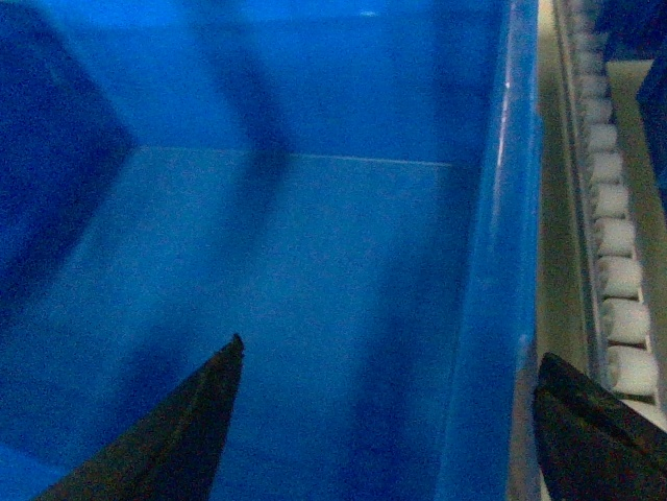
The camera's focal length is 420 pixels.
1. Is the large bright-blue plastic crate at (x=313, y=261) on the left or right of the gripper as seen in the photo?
Left, judging by the image.
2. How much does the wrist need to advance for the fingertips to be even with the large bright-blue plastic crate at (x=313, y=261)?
About 193 millimetres, forward only.
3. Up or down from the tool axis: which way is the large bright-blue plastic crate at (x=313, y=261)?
It's down in the gripper's frame.
